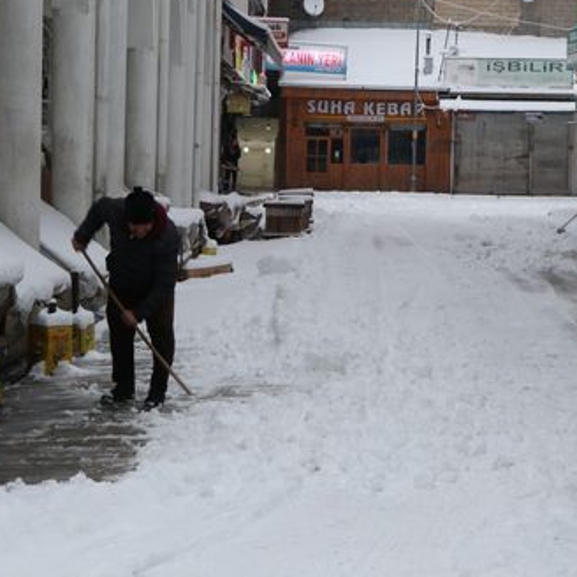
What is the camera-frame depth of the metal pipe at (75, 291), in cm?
905.5
